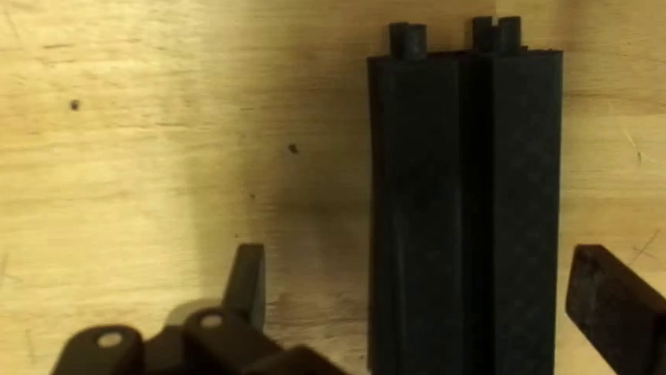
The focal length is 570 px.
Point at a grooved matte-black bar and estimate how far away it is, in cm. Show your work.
Position in the image: (466, 105)
Edge pixels: (372, 206), (557, 206)
Apparent size = 557 - 372 = 185 px
Real size ≈ 6.9 cm
Distance from the camera = focal length · real size / apparent size = 570 · 6.9 / 185 = 21.3 cm
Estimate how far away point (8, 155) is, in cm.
24.2
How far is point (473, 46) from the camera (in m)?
0.24
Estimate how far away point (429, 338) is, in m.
0.22
